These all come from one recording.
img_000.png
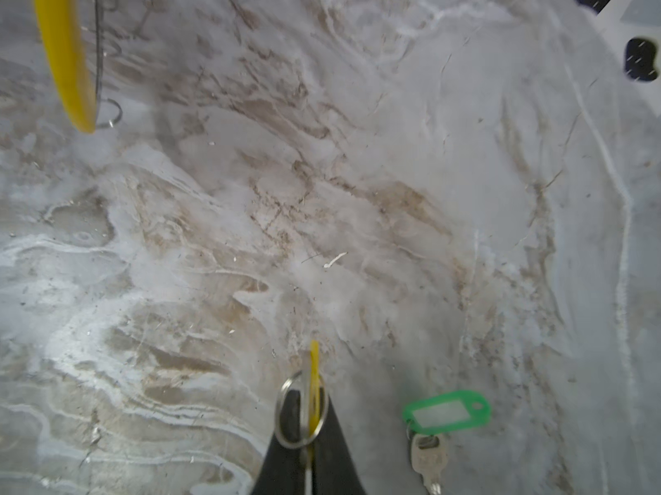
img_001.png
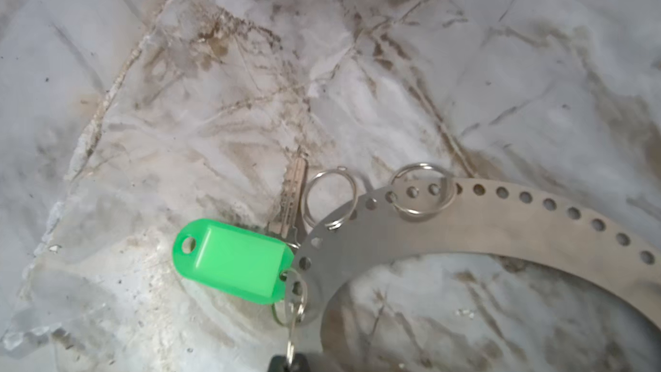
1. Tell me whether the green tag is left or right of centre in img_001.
Left
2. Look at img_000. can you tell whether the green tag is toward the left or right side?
Right
